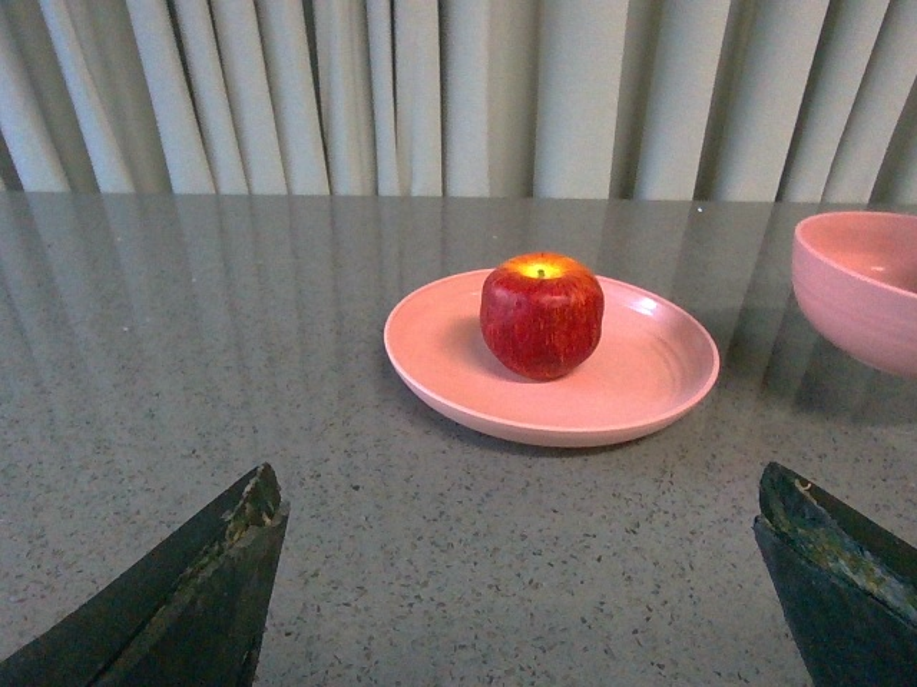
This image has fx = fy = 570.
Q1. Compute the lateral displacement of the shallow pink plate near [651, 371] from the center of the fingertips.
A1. Something like 0.109 m to the right.

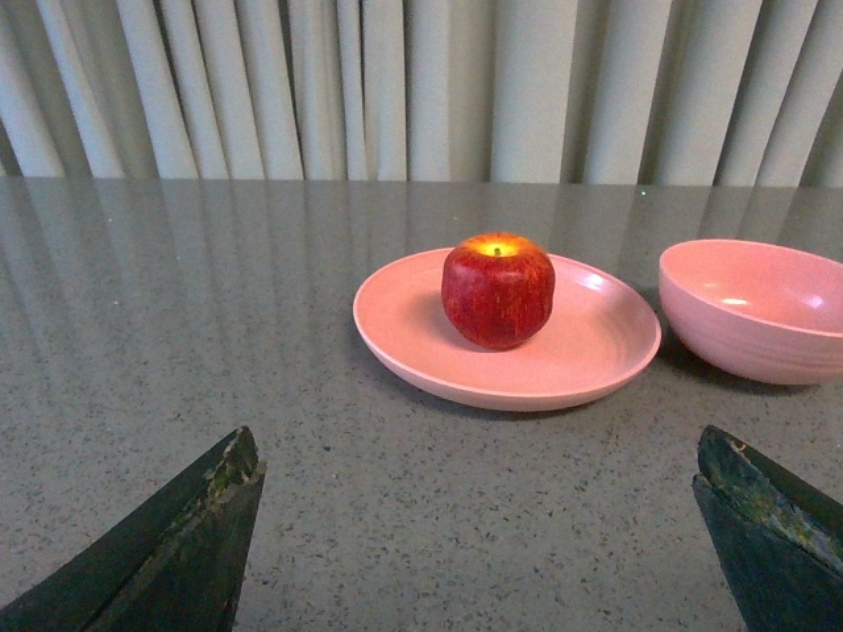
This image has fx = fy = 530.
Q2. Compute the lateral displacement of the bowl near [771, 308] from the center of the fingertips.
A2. Something like 0.240 m to the right.

